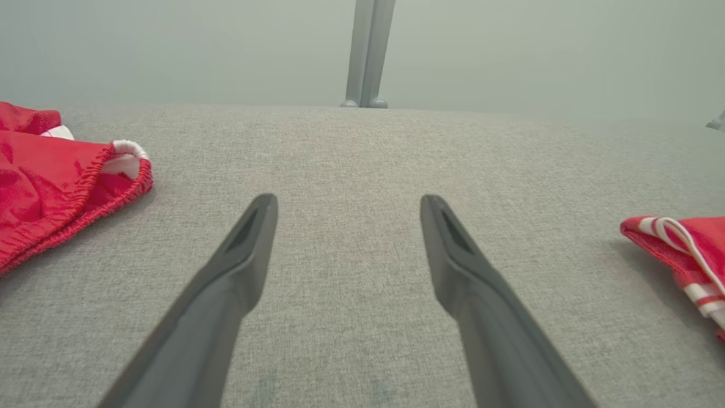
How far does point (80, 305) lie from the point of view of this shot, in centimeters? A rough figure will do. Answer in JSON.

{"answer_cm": 16}

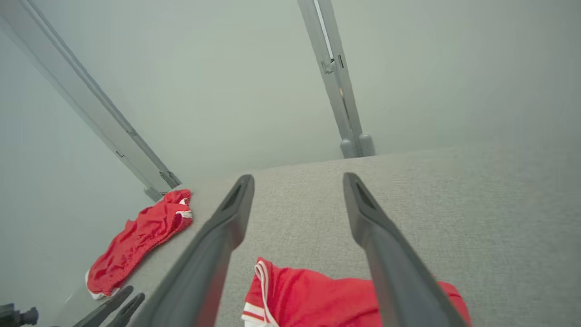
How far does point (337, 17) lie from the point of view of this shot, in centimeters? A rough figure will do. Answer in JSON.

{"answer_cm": 56}

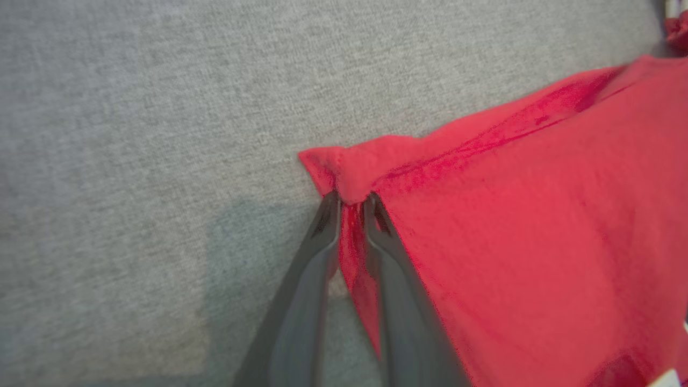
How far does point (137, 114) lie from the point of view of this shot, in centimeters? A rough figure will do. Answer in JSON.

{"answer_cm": 8}

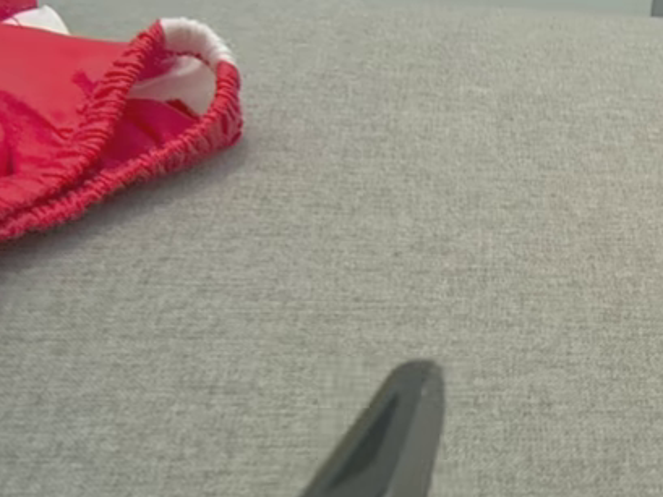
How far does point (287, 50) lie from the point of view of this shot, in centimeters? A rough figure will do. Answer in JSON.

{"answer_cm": 33}

